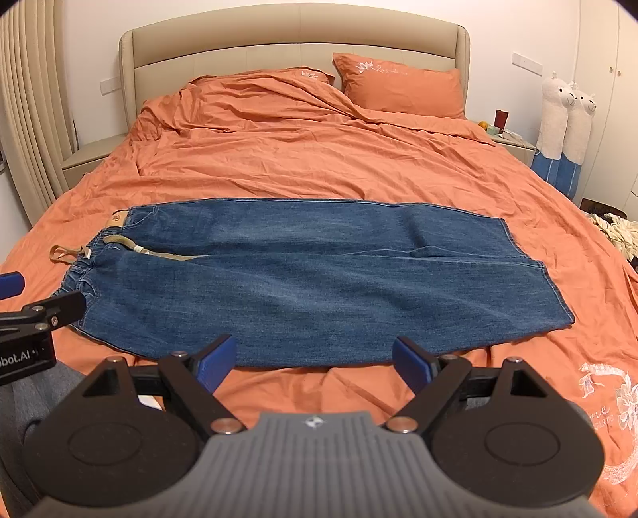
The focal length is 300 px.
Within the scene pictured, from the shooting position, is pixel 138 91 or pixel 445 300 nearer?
pixel 445 300

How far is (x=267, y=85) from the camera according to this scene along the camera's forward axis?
1.05 meters

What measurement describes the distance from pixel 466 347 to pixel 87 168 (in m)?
1.79

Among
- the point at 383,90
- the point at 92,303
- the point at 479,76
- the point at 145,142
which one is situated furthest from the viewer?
the point at 479,76

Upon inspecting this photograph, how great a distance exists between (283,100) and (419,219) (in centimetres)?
84.0

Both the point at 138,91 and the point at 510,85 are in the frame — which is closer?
the point at 138,91

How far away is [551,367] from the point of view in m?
0.33

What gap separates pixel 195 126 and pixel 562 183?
7.259ft

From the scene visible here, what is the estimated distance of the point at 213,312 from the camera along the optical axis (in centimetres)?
39.2

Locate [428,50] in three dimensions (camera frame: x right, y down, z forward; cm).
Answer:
(62.5, -121.3, 124.1)

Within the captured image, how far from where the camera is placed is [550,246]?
53.2 cm

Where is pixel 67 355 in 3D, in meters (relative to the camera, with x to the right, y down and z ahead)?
(-0.365, 0.128, 0.306)

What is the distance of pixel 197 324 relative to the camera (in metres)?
0.38

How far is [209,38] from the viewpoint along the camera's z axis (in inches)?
43.58

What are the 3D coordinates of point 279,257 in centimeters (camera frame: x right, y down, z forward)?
(-5.8, -1.7, 46.4)

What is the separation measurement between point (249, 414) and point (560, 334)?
49.0cm

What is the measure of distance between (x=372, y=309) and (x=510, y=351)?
218 millimetres

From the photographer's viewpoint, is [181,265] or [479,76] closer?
[181,265]

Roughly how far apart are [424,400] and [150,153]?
112.2cm

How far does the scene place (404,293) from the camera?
410 millimetres

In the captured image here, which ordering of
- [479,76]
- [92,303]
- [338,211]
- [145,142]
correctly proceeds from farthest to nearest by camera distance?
[479,76], [145,142], [338,211], [92,303]

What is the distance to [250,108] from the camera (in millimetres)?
1043

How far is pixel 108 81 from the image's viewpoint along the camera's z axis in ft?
3.89
